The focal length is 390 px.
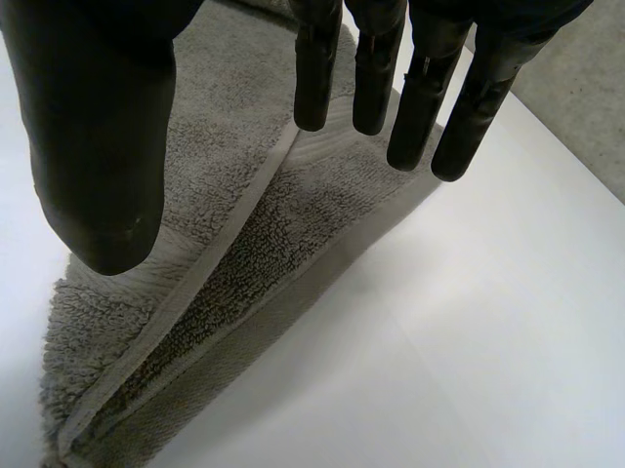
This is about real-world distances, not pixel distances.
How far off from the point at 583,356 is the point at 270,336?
0.781 ft

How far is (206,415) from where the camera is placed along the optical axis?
0.142 meters

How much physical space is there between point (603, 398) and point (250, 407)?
246 mm

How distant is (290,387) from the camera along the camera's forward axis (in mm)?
163

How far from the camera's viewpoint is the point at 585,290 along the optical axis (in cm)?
32.9

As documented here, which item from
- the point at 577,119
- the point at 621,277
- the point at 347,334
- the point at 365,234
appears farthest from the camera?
the point at 577,119

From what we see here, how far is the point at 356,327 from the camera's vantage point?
0.196 m

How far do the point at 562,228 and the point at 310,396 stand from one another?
13.54 inches

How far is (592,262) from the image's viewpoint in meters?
0.370

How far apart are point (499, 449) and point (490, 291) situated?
10.3 centimetres

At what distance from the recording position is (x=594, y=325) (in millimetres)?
303

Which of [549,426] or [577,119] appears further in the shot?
[577,119]

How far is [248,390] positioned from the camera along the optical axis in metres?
0.154

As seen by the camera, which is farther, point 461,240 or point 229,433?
point 461,240

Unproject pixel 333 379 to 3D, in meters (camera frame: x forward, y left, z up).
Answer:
(0.173, -0.011, -0.067)

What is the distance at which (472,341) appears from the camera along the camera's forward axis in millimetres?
226

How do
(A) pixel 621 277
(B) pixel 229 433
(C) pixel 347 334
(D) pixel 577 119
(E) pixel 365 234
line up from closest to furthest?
(B) pixel 229 433
(C) pixel 347 334
(E) pixel 365 234
(A) pixel 621 277
(D) pixel 577 119

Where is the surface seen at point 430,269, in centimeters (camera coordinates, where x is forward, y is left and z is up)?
(24.8, -7.8, -2.5)

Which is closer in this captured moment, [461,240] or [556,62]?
[461,240]

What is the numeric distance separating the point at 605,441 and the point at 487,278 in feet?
0.379

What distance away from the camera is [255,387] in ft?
0.512

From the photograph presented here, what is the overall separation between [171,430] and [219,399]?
20 mm

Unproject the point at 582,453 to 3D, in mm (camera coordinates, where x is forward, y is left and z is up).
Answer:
(217, -156, -127)
